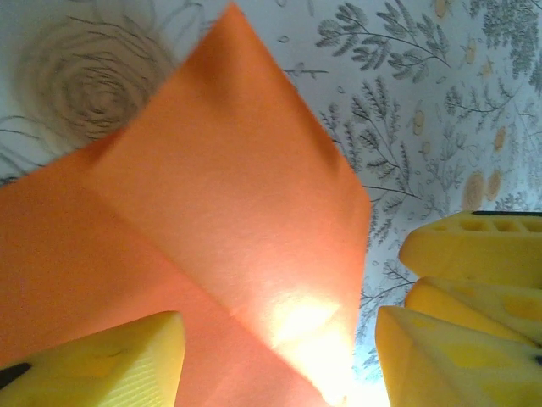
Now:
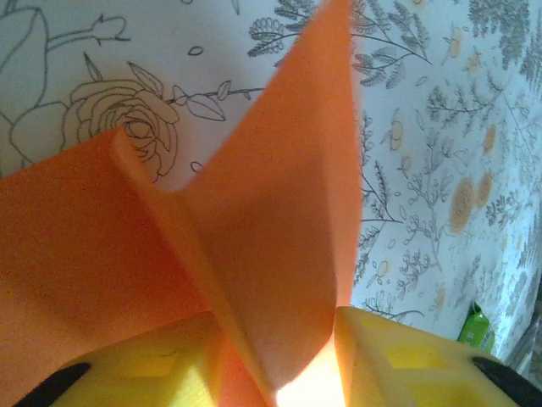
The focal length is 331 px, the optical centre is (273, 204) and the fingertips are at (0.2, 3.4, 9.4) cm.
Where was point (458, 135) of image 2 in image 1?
[471, 131]
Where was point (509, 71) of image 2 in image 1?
[519, 81]
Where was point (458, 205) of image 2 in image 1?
[469, 194]
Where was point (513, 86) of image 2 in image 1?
[522, 94]
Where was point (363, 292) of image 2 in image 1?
[385, 253]
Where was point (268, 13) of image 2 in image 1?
[330, 16]
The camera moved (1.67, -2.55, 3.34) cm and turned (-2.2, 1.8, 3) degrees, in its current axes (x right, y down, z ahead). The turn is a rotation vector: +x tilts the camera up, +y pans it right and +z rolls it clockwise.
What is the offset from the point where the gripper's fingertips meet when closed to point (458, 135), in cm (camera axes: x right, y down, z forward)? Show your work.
Same point in image 1: (471, 131)
Lens distortion: small
Corrected for the turn = (471, 131) rotated by (2.2, -1.8, -3) degrees = (455, 109)
Parallax in y = 109 − 135 = -26 px
Pixels from centre = 109 − 204 = -95 px
Depth = (focal length × move down − pixels from centre × move ahead) / parallax = (331 × (-2.55) − (-95) × 3.34) / (-26) = (-844.05 − (-317.3)) / (-26) = -526.75 / (-26) = 20.3 cm
Right of the camera ≈ 11.5 cm
Down from the camera ≈ -4.3 cm
From the fingertips = (right, down, depth) − fingertips = (11.5, -4.3, 20.3) − (0.2, 3.4, 9.4) = (11.3, -7.7, 10.9) cm
Is that point where the fingertips would close? no
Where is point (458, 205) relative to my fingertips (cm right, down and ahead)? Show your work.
Same point in image 1: (469, 194)
Lens distortion: small
Corrected for the turn = (469, 194) rotated by (2.2, -1.8, -3) degrees = (455, 172)
Parallax in y = 172 − 205 = -33 px
Pixels from centre = 172 − 204 = -32 px
Depth = (focal length × move down − pixels from centre × move ahead) / parallax = (331 × (-2.55) − (-32) × 3.34) / (-33) = (-844.05 − (-106.88)) / (-33) = -737.17 / (-33) = 22.3 cm
Right of the camera = (x − centre x) × depth / focal length = (458 − 273) × 22.3 / 331 = 12.5 cm
Down from the camera = (y − centre y) × depth / focal length = (205 − 204) × 22.3 / 331 = 0.1 cm
From the fingertips = (right, down, depth) − fingertips = (12.5, 0.1, 22.3) − (0.2, 3.4, 9.4) = (12.3, -3.3, 12.9) cm
Is that point where the fingertips would close? no
